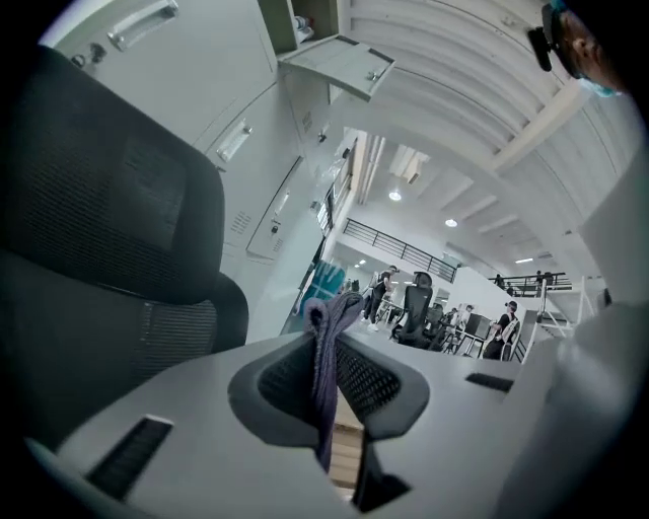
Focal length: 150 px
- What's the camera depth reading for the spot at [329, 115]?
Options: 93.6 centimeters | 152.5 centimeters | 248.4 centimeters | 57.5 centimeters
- 57.5 centimeters
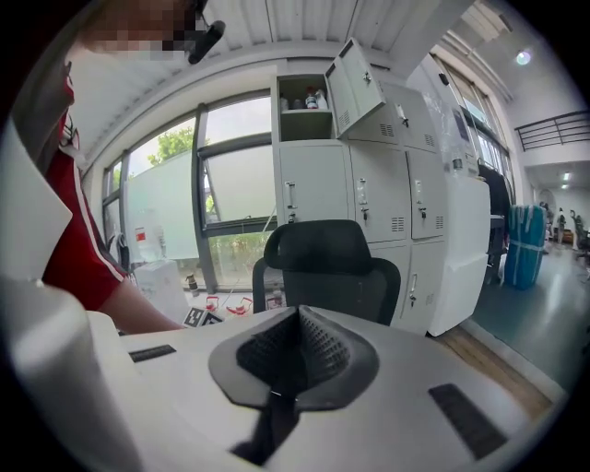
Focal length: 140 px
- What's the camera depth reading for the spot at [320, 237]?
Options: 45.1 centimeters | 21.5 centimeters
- 45.1 centimeters
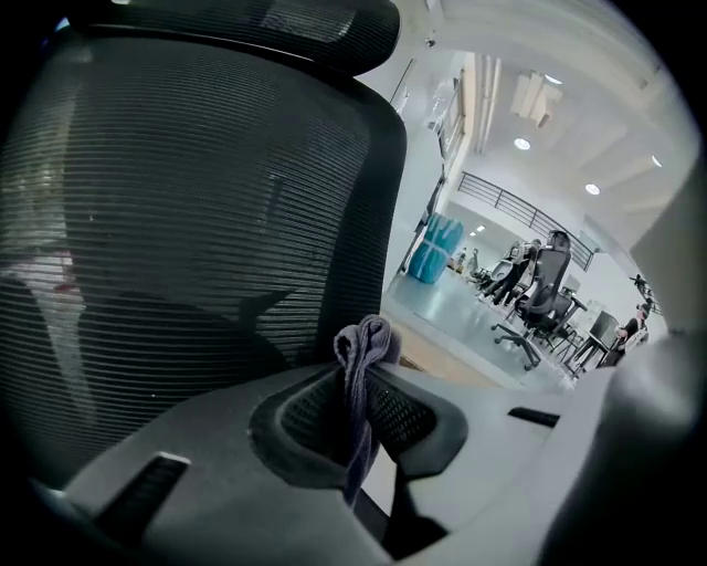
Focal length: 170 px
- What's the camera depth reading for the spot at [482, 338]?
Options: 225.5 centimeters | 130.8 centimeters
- 130.8 centimeters
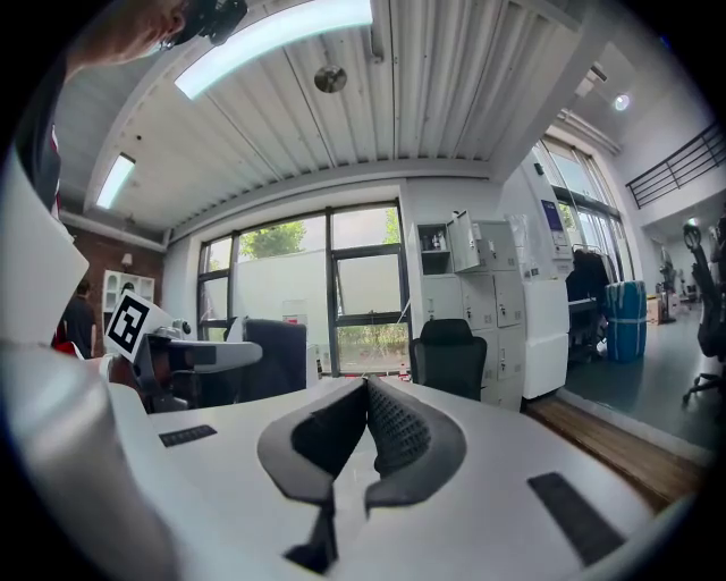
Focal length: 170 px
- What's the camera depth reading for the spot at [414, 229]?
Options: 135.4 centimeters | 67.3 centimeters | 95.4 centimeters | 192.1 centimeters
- 135.4 centimeters
